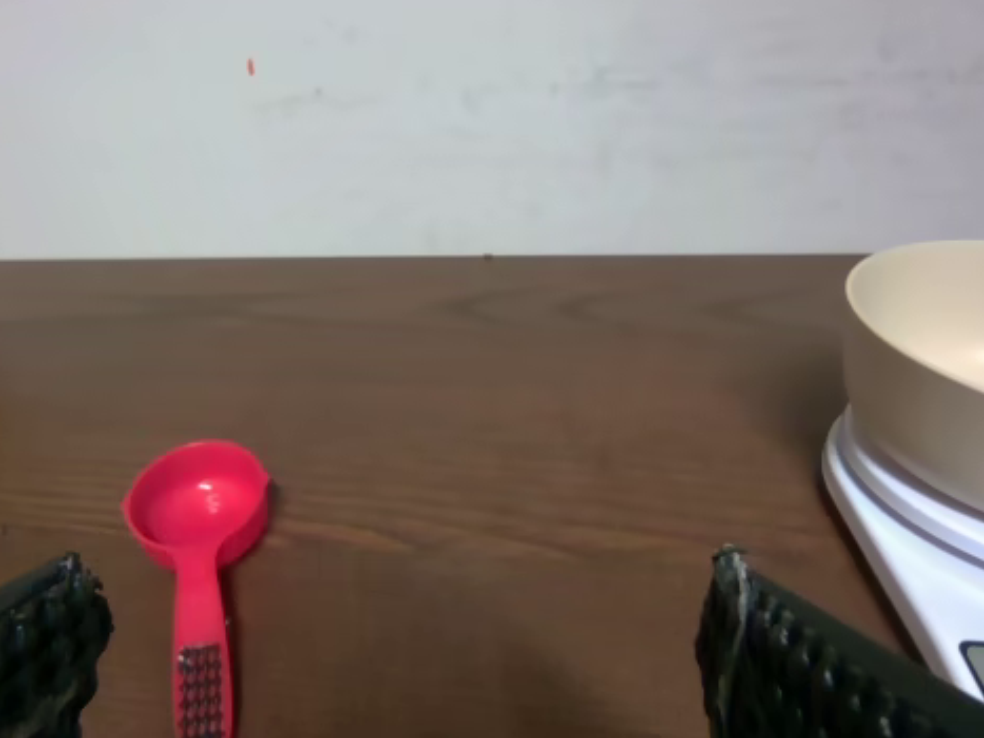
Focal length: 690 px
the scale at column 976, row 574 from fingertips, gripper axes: 222 millimeters right / 118 millimeters down / 131 millimeters forward
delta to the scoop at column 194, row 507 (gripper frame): 106 millimeters left / 142 millimeters down / 204 millimeters forward
